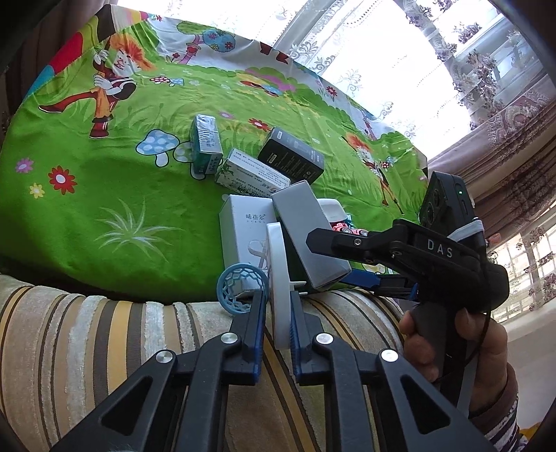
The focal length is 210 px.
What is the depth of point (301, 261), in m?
0.169
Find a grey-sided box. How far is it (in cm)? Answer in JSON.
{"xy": [296, 215], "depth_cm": 17.6}
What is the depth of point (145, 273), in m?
0.149
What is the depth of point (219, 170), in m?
0.210
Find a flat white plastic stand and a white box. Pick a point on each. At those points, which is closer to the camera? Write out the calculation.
Flat white plastic stand: at (278, 278), depth ≈ 9.7 cm
White box: at (245, 229), depth ≈ 17.1 cm
Comparison: 9.7 < 17.1
Closer to the camera: flat white plastic stand
